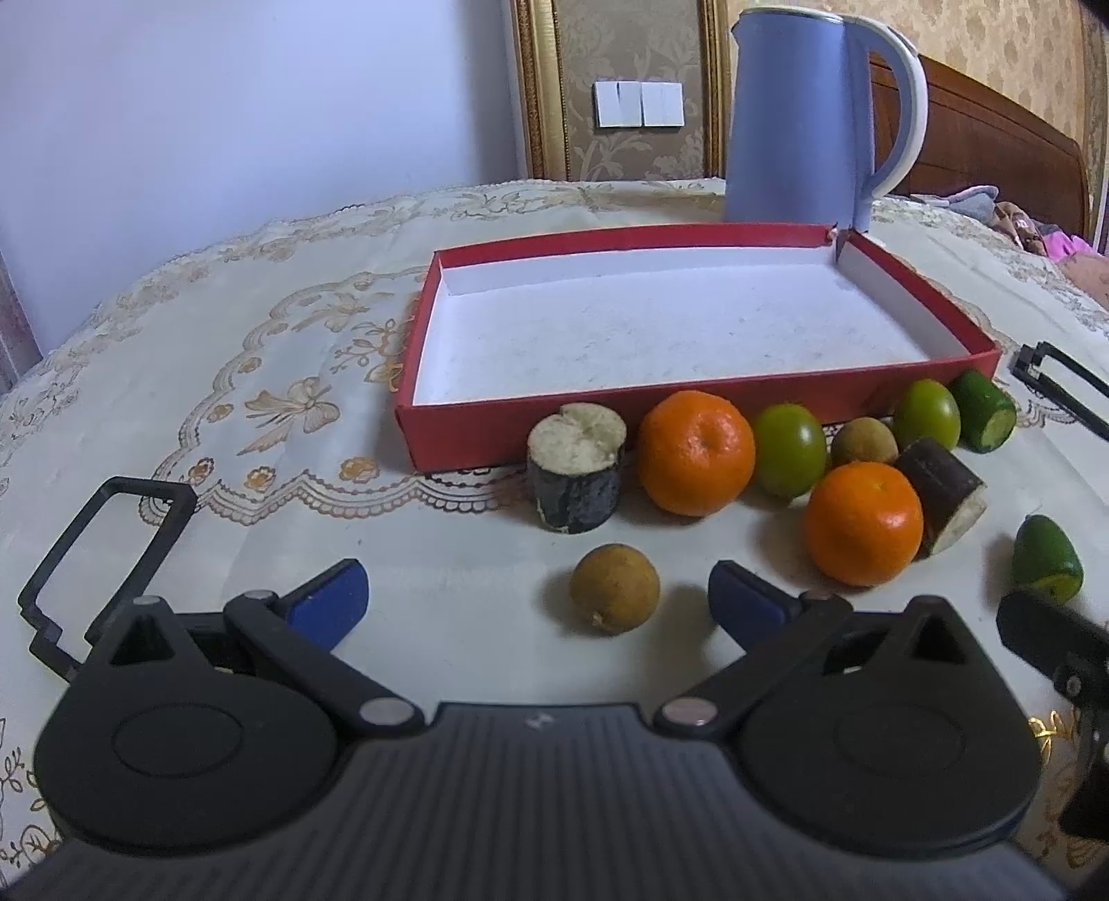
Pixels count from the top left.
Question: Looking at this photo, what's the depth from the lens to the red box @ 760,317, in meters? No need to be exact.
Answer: about 0.29 m

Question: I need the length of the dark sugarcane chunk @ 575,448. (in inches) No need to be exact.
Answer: about 2 in

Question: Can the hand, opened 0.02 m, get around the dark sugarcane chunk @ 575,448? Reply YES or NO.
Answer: NO

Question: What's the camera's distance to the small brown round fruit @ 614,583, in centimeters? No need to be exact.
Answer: about 14 cm

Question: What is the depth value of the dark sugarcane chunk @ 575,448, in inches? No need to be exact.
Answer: about 7 in

